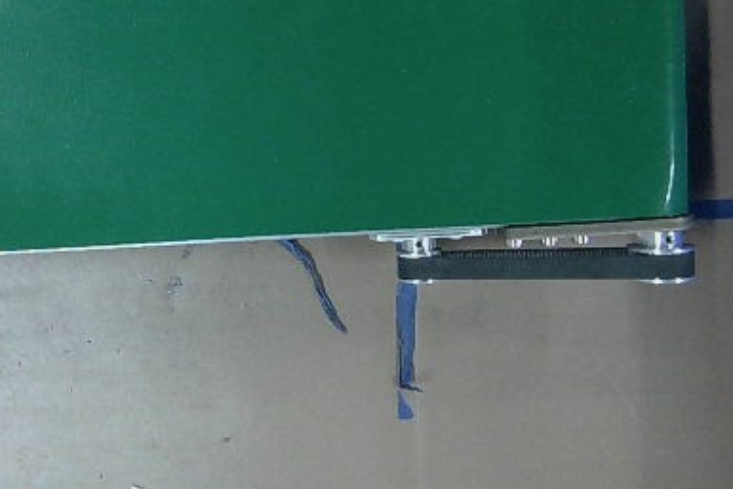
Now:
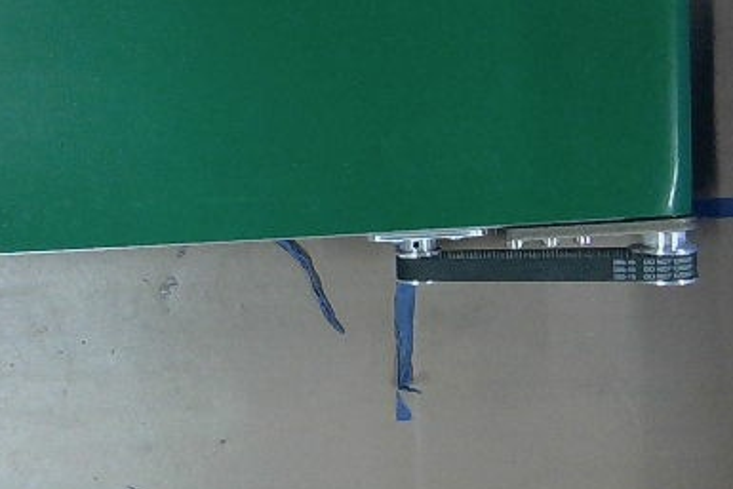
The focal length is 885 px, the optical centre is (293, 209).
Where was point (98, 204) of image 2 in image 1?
[104, 204]
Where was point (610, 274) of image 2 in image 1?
[608, 273]
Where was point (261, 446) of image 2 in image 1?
[265, 444]
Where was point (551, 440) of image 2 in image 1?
[550, 439]
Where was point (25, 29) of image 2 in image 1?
[34, 32]
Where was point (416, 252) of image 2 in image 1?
[416, 251]
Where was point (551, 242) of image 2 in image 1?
[549, 241]
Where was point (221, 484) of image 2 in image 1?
[225, 482]
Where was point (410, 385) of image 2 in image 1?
[411, 384]
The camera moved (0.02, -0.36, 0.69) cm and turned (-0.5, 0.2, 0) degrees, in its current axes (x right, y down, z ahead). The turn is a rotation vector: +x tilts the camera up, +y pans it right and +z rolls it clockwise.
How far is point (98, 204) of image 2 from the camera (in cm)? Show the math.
Match in image 1: (104, 204)
Lens distortion: small
Without the rotation = (104, 204) rotated by (0.5, -0.2, 0) degrees = (101, 196)
Parallax in y = 196 - 204 = -8 px, too small to triangulate
Estimated depth ≈ 36.5 cm
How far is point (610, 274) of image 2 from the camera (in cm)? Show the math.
Match in image 1: (608, 273)
Lens distortion: small
Without the rotation = (608, 273) rotated by (0.5, -0.2, 0) degrees = (604, 265)
Parallax in y = 265 - 274 = -9 px, too small to triangulate
Estimated depth ≈ 36.7 cm
